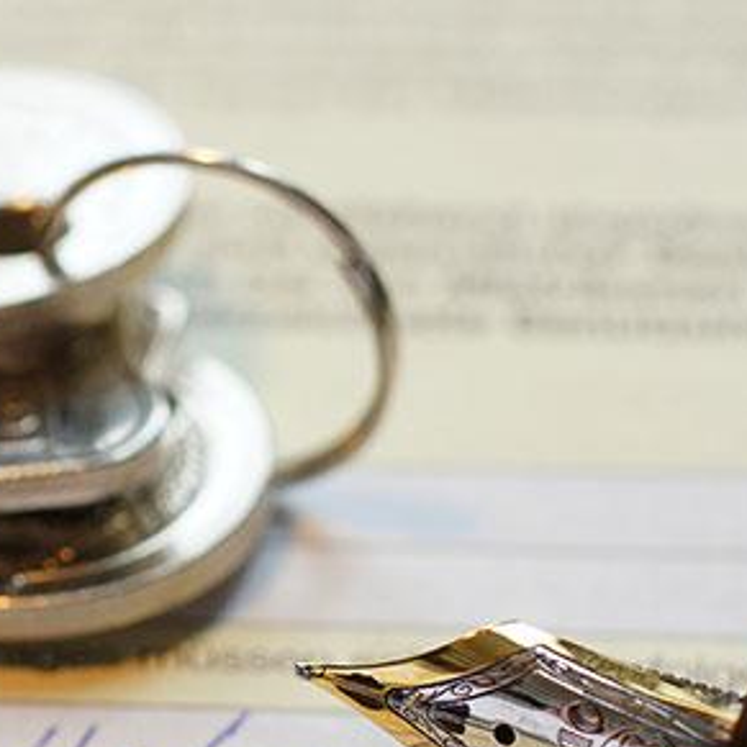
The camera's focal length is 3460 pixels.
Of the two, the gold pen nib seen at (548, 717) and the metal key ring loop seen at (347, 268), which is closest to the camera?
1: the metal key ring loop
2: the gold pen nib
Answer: 2
